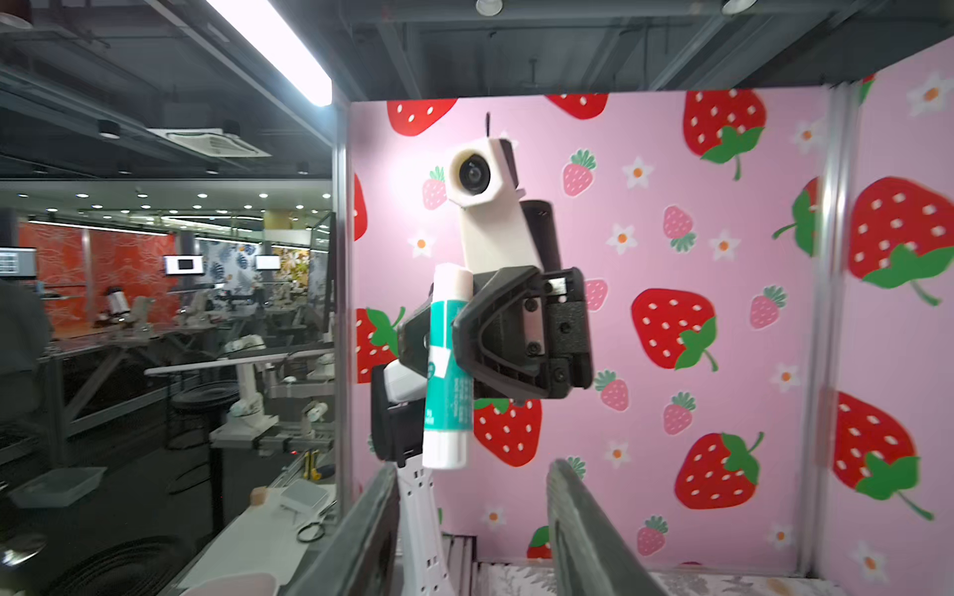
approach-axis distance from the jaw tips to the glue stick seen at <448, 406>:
4.4 cm
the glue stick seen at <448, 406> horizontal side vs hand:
left
